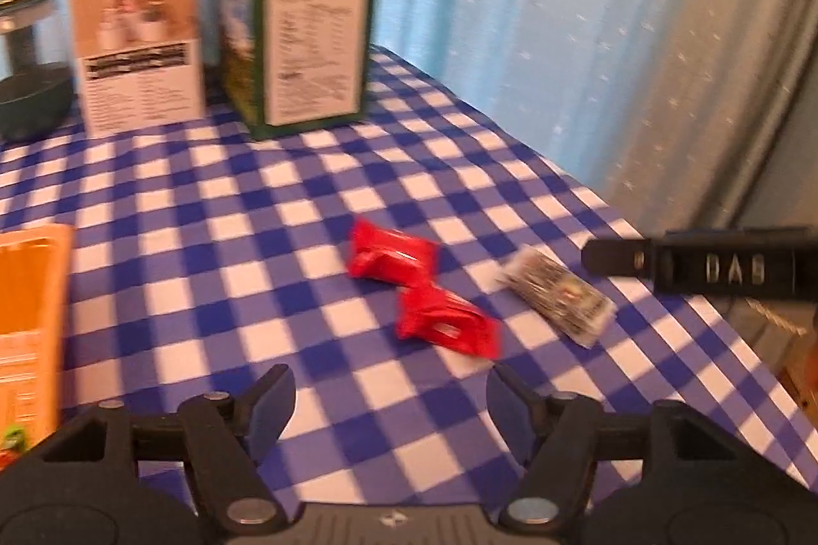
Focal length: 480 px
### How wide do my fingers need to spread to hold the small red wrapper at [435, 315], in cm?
3.2 cm

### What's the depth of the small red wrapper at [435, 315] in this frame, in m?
0.288 m

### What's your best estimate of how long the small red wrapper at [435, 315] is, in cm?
6.3 cm

